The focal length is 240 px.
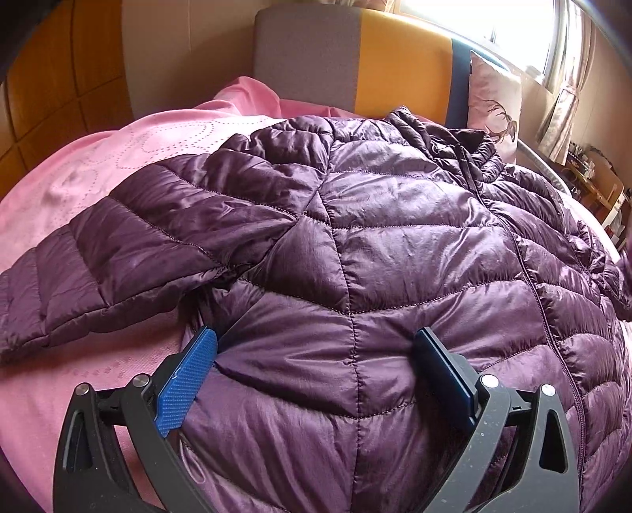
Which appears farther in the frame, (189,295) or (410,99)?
(410,99)

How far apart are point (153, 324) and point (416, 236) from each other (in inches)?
6.17

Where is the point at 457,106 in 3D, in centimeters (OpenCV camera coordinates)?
(56.4, -63.3, 70.0)

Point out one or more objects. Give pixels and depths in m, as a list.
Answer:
- collar (469, 145): 0.270 m

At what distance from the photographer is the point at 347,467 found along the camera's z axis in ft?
0.22

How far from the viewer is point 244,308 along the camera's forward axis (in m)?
0.11

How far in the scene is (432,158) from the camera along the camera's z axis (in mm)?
219

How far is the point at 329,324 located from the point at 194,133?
11.80 inches

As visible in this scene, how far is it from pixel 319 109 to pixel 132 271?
82.4 cm

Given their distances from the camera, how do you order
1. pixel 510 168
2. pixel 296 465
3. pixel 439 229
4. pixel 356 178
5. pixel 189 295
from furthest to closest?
pixel 510 168 → pixel 356 178 → pixel 439 229 → pixel 189 295 → pixel 296 465

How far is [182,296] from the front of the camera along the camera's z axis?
0.348ft

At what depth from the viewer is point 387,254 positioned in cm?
12.5

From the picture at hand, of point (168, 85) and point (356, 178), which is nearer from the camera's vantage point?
point (356, 178)

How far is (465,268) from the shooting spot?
0.12 m

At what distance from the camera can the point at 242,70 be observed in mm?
815

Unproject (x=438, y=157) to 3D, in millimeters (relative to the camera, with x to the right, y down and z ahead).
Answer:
(135, -118, 226)

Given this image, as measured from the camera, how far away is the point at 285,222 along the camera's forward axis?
13.3cm
